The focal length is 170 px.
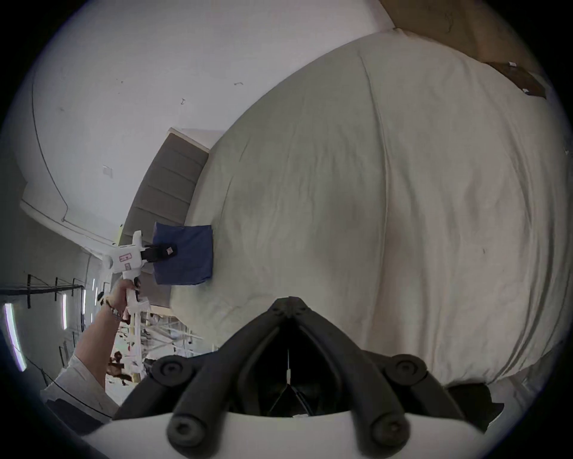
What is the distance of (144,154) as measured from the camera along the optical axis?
111.1 centimetres

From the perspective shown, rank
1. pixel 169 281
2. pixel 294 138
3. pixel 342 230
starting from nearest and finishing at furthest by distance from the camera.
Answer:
pixel 342 230, pixel 294 138, pixel 169 281

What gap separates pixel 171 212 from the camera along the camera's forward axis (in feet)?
2.813

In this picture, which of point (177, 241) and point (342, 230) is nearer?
point (342, 230)

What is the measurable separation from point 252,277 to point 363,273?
0.709 feet

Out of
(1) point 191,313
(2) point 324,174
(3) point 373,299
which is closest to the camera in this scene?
(3) point 373,299

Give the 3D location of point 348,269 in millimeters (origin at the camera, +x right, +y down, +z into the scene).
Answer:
(81, 52, 208)

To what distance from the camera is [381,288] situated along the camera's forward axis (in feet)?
0.568

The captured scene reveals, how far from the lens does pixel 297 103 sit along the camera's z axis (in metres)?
0.460

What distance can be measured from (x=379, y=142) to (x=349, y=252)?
0.189 m

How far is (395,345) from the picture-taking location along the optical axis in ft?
0.448

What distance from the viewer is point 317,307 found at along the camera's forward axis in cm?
21.8

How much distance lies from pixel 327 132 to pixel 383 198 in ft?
0.675

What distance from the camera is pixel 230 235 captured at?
0.439 meters

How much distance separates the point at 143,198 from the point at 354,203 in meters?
1.054

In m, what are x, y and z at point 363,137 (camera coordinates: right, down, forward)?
(0.138, -0.166, 0.255)

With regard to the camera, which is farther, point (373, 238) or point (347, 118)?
point (347, 118)

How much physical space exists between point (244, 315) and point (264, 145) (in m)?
0.478

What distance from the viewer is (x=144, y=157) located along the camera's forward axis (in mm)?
1145

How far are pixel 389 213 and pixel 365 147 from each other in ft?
0.424

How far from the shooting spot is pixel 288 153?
0.387m

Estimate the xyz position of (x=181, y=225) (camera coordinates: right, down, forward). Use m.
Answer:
(-0.633, -0.028, 0.892)

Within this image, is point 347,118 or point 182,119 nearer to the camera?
point 347,118
